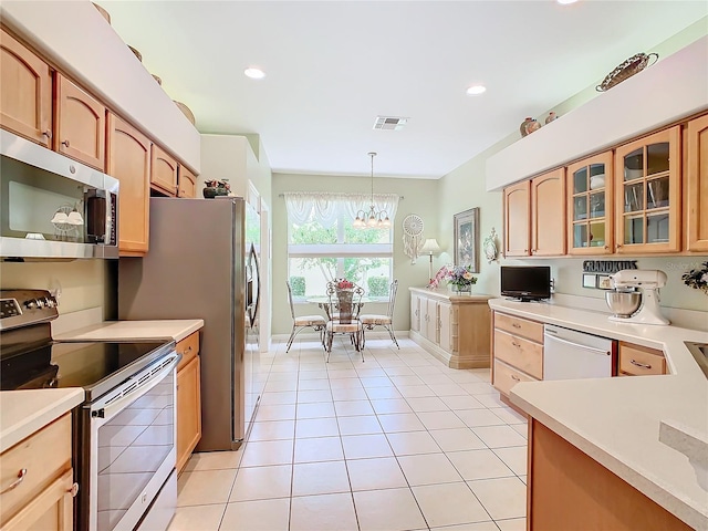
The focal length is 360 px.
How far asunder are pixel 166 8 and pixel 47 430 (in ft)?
7.20

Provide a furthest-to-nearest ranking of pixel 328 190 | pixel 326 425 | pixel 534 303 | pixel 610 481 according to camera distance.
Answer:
pixel 328 190, pixel 534 303, pixel 326 425, pixel 610 481

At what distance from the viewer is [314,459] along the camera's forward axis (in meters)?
2.34

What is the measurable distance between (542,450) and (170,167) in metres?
2.88

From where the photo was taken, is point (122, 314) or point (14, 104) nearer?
point (14, 104)

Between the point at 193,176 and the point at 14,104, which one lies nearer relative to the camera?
the point at 14,104

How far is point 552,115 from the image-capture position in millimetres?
3020

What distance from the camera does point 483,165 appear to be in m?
4.66

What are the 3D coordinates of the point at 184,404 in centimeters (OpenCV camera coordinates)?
(-100, 82, 213)

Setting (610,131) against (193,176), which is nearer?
(610,131)

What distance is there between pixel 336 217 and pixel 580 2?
437cm

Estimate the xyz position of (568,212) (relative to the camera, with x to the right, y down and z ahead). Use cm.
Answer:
(167, -41, 282)

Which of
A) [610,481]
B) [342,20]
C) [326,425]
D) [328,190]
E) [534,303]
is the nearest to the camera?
[610,481]

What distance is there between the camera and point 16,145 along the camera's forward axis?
3.97ft

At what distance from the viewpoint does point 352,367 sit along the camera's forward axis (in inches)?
173

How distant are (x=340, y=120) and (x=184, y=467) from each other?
3.20 metres

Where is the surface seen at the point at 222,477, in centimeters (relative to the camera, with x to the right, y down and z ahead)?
(-78, 126, 216)

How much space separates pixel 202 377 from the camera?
2.43 meters

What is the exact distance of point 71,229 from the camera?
152cm

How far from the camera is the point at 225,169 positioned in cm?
344

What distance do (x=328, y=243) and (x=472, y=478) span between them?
4.35 metres

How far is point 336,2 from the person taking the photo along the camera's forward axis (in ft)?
6.57

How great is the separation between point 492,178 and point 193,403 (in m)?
3.41
